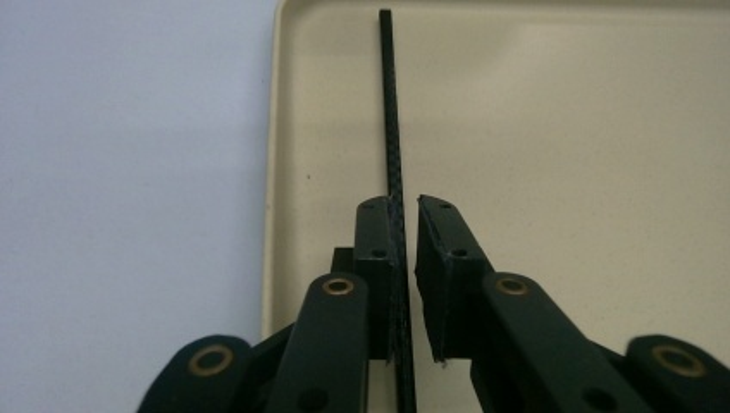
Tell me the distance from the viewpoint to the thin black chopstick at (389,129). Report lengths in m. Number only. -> 0.150
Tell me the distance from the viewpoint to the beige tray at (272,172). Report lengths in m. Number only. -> 0.122
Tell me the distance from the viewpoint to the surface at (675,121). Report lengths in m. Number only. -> 0.171
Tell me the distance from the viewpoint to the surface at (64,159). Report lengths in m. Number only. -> 0.136
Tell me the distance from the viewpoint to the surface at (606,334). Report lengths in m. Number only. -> 0.117
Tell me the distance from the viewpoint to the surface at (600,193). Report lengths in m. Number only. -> 0.146
